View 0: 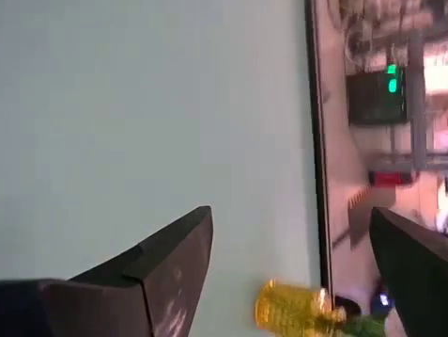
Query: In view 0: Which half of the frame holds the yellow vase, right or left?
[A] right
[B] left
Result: A
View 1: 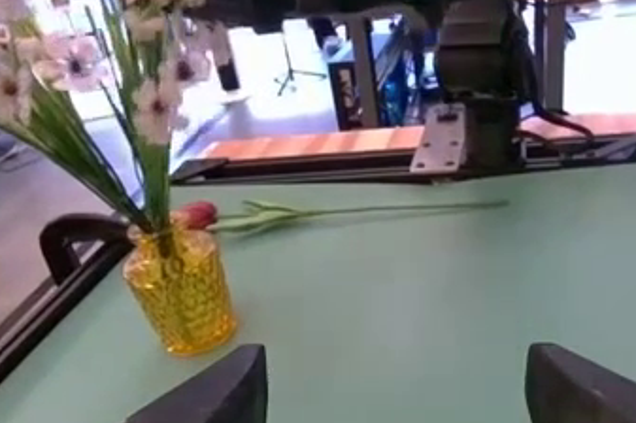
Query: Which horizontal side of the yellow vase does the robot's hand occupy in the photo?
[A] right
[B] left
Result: A
